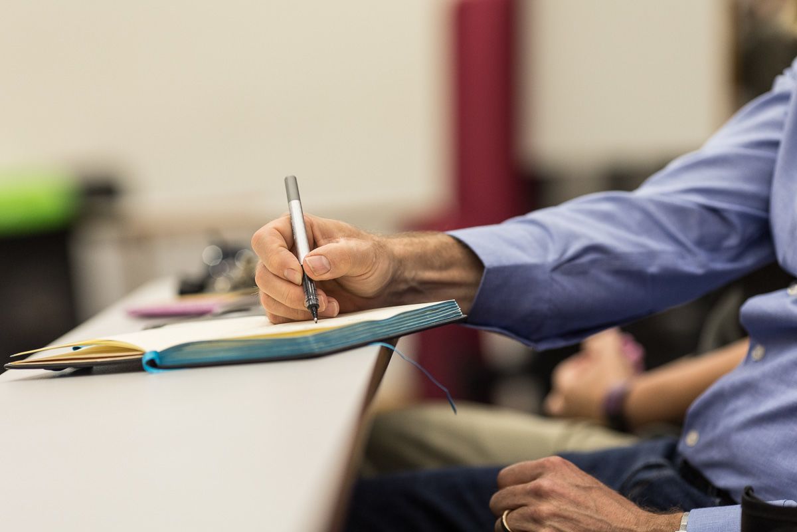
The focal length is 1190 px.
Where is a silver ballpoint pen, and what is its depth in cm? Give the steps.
Pixel: (301, 244)
Opposite edges: (288, 175), (315, 322)
Apparent span = √((315 − 288)² + (322 − 175)²) = 149 px
True span ≈ 9.0 cm
Depth = focal length × true span / apparent span = 1190 × 9.0 / 149 = 71.9 cm
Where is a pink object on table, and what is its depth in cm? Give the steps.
Pixel: (179, 308)
Opposite edges: (127, 313), (228, 301)
Apparent span = √((228 − 127)² + (313 − 301)²) = 102 px
True span ≈ 7.6 cm
Depth = focal length × true span / apparent span = 1190 × 7.6 / 102 = 88.7 cm
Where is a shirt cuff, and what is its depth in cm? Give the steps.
Pixel: (507, 280)
Opposite edges: (493, 227), (527, 344)
Apparent span = √((527 − 493)² + (344 − 227)²) = 122 px
True span ≈ 8.5 cm
Depth = focal length × true span / apparent span = 1190 × 8.5 / 122 = 82.9 cm
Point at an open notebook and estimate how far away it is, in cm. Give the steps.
Pixel: (244, 338)
Opposite edges: (5, 367), (461, 316)
Apparent span = √((461 − 5)² + (367 − 316)²) = 459 px
True span ≈ 25.5 cm
Depth = focal length × true span / apparent span = 1190 × 25.5 / 459 = 66.1 cm
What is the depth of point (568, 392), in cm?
120.7
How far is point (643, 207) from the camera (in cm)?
87.4
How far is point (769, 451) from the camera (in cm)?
74.8
